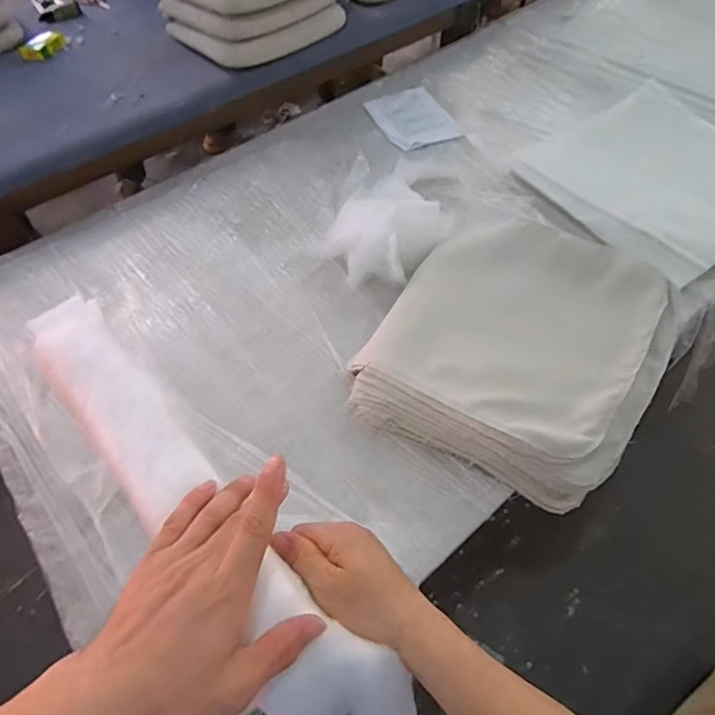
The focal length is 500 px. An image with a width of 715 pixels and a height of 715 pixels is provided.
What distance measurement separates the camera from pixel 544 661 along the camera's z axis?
4.013 ft

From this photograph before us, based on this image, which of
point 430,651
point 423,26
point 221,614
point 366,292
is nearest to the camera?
point 221,614

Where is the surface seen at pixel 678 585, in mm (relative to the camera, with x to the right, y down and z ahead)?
(837, 595, 1306)

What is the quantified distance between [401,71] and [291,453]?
138.3cm

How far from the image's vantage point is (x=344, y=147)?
143.5 cm

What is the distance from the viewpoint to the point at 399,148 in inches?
54.59

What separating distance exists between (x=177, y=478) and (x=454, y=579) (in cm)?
115.1

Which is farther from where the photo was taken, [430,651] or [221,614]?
[430,651]

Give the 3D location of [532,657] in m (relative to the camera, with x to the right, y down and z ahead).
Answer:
(0.429, 0.734, 1.225)

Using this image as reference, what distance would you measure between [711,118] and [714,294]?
0.614m

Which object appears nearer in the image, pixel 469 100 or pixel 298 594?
pixel 298 594

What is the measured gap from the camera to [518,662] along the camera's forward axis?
1219 millimetres

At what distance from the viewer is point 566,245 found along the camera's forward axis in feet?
3.277

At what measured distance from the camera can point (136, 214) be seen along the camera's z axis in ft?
4.295

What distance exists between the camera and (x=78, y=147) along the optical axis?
1306 millimetres

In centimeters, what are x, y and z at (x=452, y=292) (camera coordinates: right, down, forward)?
(18.6, -12.8, 97.8)

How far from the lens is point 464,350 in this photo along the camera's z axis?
0.899 metres

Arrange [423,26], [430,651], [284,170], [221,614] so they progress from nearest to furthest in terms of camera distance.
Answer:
[221,614], [430,651], [284,170], [423,26]

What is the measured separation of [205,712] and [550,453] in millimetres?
626

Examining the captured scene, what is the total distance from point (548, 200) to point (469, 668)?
3.702 feet

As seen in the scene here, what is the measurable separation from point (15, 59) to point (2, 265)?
72.6 cm

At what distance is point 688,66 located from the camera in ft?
5.249
